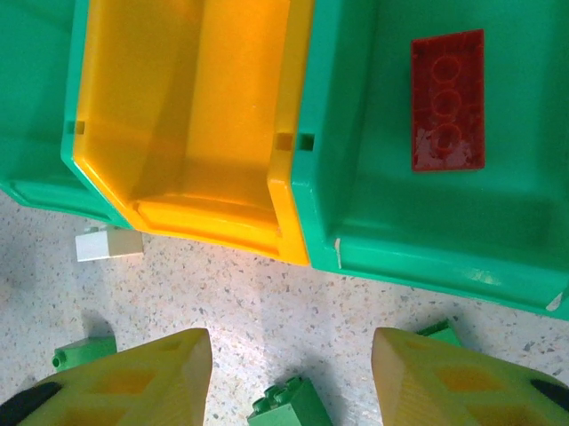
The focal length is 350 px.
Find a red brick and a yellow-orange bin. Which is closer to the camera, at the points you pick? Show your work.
Red brick: pixel (446, 99), depth ≈ 16.3 cm
Yellow-orange bin: pixel (179, 116), depth ≈ 23.0 cm
Depths: 16.3 < 23.0
Closer: red brick
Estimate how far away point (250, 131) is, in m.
0.224
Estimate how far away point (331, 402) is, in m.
0.211
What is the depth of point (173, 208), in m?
0.197
